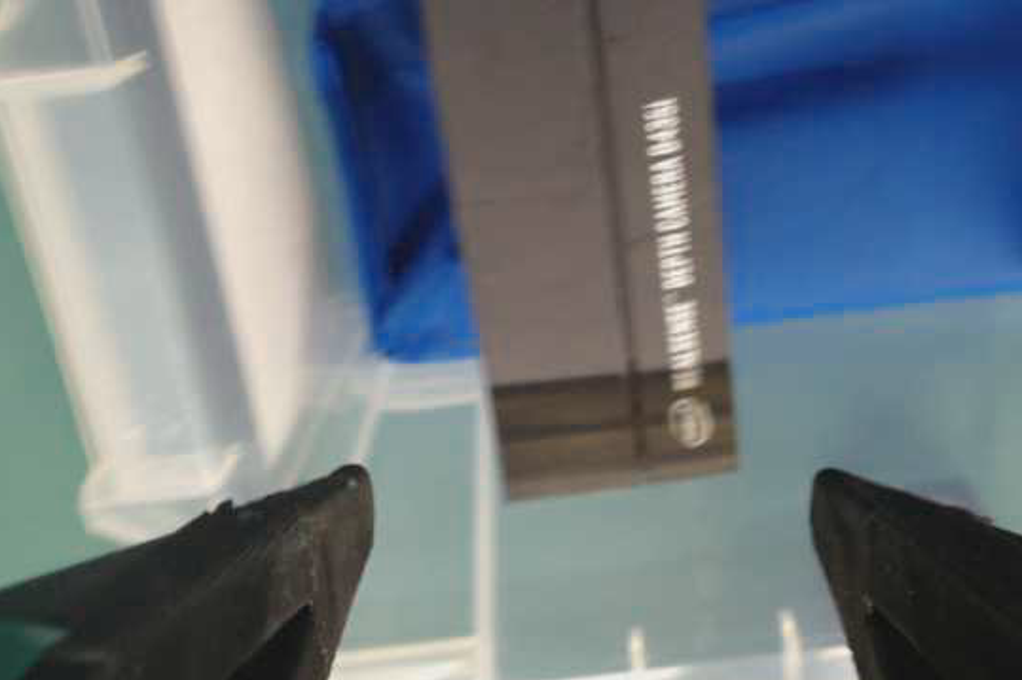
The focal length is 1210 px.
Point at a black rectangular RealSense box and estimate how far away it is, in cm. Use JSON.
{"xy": [573, 103], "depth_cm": 23.0}
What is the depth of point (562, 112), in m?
0.23
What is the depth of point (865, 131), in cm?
32.2
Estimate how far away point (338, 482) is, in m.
0.15
